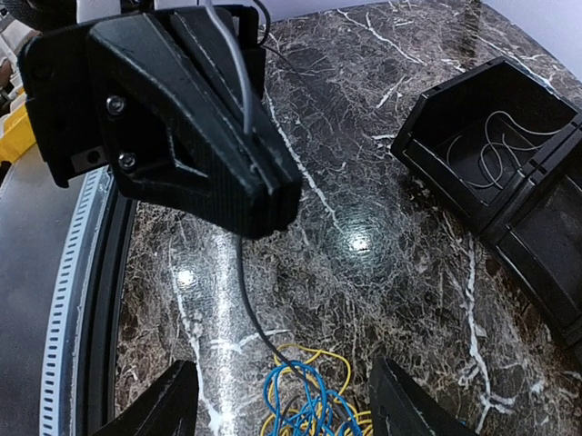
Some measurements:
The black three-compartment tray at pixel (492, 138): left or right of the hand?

right

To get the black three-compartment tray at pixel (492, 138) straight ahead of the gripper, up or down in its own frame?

up

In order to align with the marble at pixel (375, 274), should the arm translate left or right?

right

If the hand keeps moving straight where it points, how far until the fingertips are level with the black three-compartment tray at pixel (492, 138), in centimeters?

24.4 cm

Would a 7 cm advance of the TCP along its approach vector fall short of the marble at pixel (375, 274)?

yes

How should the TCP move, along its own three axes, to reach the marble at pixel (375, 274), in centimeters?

right 7.8 cm; down 6.6 cm; forward 14.8 cm

